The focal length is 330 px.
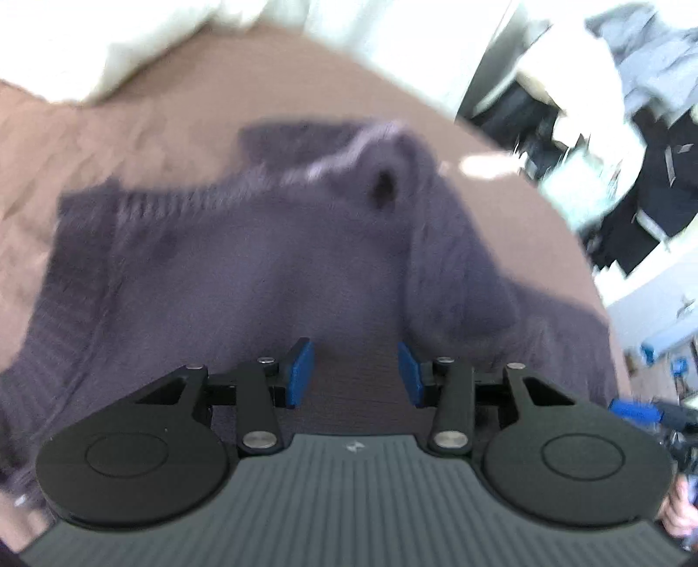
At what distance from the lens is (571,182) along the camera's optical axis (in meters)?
1.044

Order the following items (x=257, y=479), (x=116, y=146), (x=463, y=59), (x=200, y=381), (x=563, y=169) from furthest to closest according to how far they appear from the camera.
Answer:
1. (x=563, y=169)
2. (x=463, y=59)
3. (x=116, y=146)
4. (x=200, y=381)
5. (x=257, y=479)

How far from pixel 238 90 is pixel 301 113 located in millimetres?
67

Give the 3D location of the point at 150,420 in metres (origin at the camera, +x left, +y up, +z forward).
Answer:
(0.049, -0.033, 0.063)

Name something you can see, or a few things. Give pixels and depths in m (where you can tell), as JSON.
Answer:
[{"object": "brown bed cover", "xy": [183, 114], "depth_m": 0.206}, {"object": "dark purple knit sweater", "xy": [262, 271]}]

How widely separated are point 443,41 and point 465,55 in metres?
0.078

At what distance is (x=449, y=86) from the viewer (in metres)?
0.801

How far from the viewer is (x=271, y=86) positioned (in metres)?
0.281

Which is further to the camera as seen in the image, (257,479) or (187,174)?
(187,174)

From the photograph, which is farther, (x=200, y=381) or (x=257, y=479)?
(x=200, y=381)

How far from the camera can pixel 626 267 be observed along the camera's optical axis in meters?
1.431

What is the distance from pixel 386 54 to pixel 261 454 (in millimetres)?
932

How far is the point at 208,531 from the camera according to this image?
0.129 ft

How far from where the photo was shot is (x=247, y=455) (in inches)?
2.39

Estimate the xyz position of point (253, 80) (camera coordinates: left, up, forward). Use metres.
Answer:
(0.100, 0.207, 0.272)

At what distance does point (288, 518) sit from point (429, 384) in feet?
0.213

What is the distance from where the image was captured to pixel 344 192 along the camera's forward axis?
0.220 metres

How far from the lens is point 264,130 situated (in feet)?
0.719
